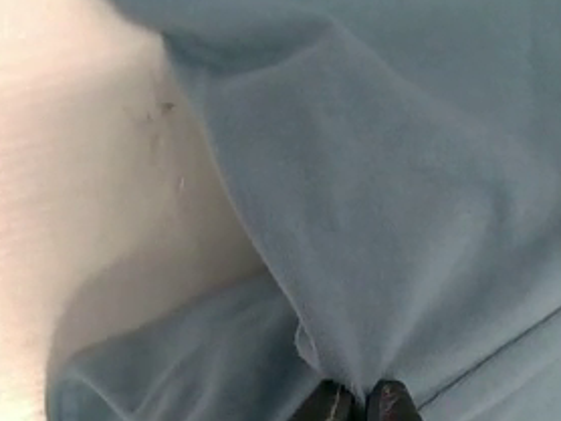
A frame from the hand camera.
How far off is pixel (469, 274) from whoever took this picture? Reply in plain English.

The depth is 24.4 cm.

Tell me how far into the scene pixel (237, 236) sits, measured from the camera. Reply in plain English.

I'd estimate 23.8 cm.

In three-dimensional space, how far apart are pixel (166, 9) and pixel (352, 403)? Reply in plain English.

I'd say 12.4 cm.

How far would I have to move to get from pixel (25, 222) to pixel (463, 399) in a straight line? Reply in plain English.

Approximately 14.4 cm.

How far is pixel (25, 222) from where the picture was taken? Reply in plain English.

Approximately 22.2 cm.

